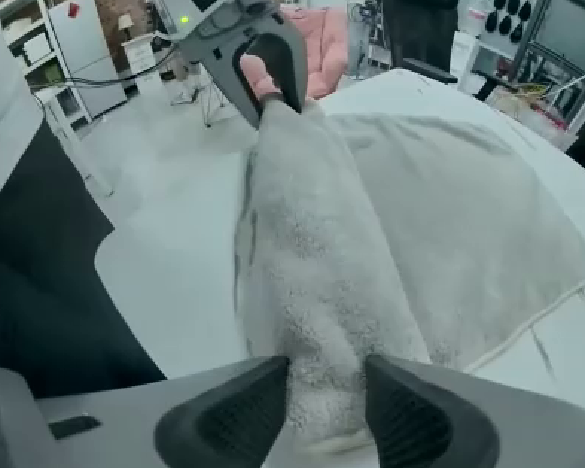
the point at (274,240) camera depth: 14.4 cm.
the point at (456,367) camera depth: 10.8 cm.
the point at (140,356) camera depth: 13.4 cm.
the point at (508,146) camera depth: 26.6 cm.
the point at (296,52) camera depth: 20.4 cm.
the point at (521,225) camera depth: 17.2 cm.
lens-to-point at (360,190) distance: 15.9 cm.
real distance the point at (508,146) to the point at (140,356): 54.5 cm.
